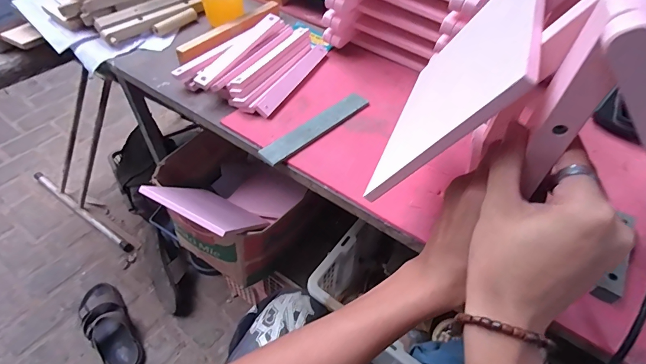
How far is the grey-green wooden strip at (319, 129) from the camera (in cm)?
47.3
